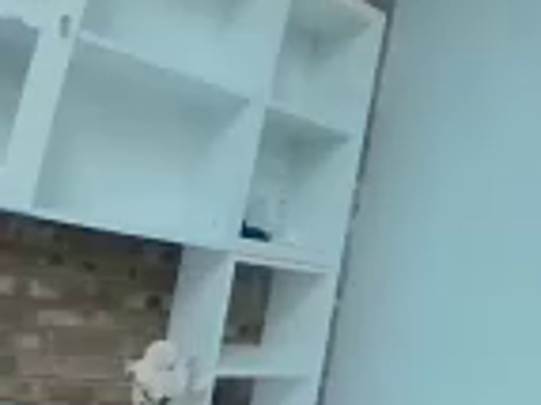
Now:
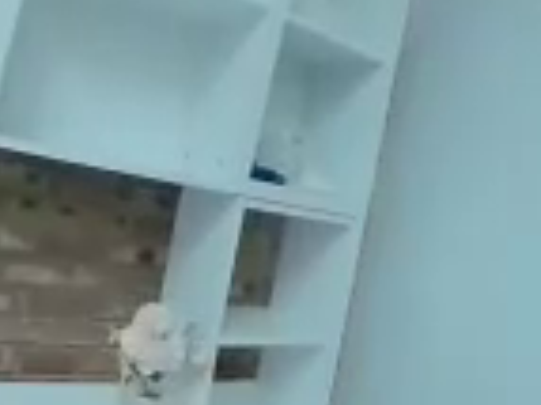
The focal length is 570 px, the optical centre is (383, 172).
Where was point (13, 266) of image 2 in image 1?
[43, 312]
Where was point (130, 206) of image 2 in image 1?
[140, 261]
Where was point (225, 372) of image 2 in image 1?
[222, 401]
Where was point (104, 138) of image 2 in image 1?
[118, 205]
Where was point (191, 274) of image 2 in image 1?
[191, 316]
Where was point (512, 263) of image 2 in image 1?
[469, 303]
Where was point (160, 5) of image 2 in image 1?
[163, 94]
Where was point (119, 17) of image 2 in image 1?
[129, 104]
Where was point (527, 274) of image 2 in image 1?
[482, 312]
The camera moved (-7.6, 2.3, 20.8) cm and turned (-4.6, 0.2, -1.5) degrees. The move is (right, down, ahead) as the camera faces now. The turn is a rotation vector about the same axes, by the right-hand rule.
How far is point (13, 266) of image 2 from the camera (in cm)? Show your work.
Same point in image 1: (43, 312)
Lens distortion: too large to triangulate
Depth ≈ 94.0 cm
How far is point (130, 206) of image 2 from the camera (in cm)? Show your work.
Same point in image 1: (140, 261)
Lens distortion: too large to triangulate
Depth ≈ 109.5 cm
